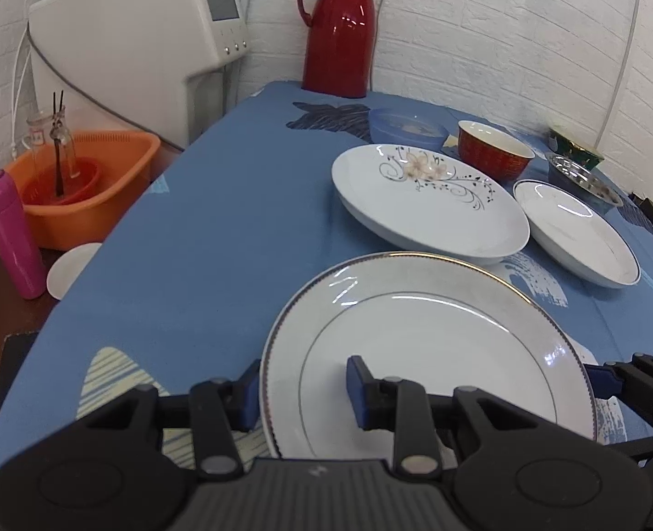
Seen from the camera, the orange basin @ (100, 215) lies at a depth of 41cm.
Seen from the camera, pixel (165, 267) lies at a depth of 21cm.
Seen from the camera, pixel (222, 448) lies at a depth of 6cm.
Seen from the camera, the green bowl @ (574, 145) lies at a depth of 59cm.
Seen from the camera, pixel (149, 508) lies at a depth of 4cm.
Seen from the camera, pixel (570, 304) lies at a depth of 24cm.
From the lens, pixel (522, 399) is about 16cm away.
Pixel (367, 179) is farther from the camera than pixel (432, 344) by 13cm.
